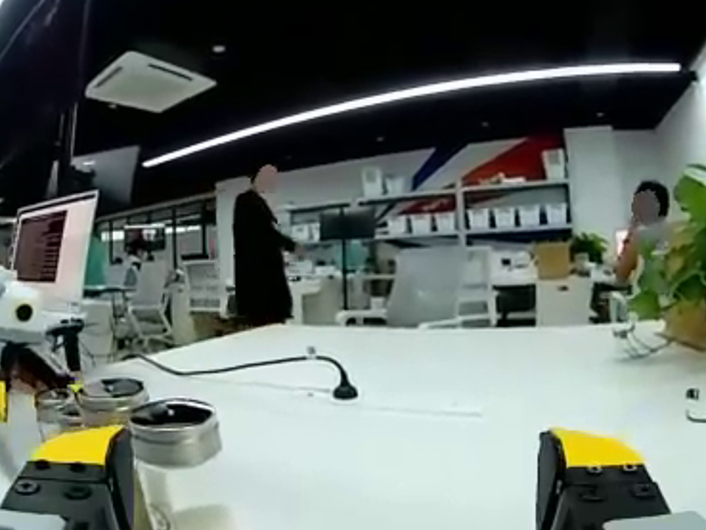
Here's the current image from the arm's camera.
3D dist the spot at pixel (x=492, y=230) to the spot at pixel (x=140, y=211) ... 481 centimeters
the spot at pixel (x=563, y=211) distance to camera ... 450 centimeters
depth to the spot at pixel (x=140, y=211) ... 517 centimeters
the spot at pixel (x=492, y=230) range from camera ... 489 centimeters
